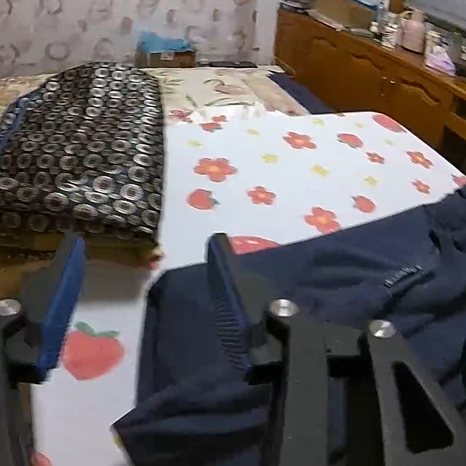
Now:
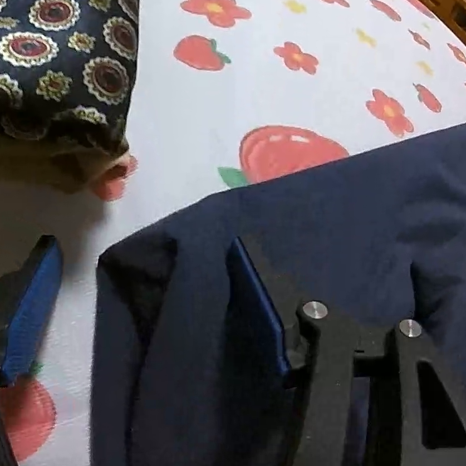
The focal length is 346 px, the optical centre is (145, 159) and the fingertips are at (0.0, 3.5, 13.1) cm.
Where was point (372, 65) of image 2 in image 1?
[319, 190]
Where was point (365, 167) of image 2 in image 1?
[282, 253]
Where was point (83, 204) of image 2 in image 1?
[139, 272]
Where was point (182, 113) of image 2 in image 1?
[188, 233]
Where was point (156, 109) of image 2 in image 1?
[174, 231]
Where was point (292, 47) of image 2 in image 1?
[259, 189]
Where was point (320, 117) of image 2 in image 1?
[267, 230]
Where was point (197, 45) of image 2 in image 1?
[200, 195]
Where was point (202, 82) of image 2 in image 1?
[200, 216]
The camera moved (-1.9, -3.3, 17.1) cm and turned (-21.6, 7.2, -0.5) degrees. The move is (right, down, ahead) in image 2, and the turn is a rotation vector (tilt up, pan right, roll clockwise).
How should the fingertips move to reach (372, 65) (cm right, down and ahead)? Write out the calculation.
Match in image 1: (319, 190)
Lens distortion: too large to triangulate
Estimated depth: about 22.7 cm
Right of the camera: about 18.3 cm
Down from the camera: about -7.6 cm
From the fingertips = (right, down, depth) - fingertips = (18.3, -7.6, 22.7) - (0.0, 3.5, 13.1) = (18.3, -11.1, 9.6) cm
Between the fingers? no
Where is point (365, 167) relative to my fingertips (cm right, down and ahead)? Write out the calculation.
Match in image 1: (282, 253)
Lens distortion: too large to triangulate
Estimated depth: about 14.2 cm
Right of the camera: about 10.6 cm
Down from the camera: about 0.4 cm
From the fingertips = (right, down, depth) - fingertips = (10.6, 0.4, 14.2) - (0.0, 3.5, 13.1) = (10.6, -3.1, 1.1) cm
Between the fingers? no
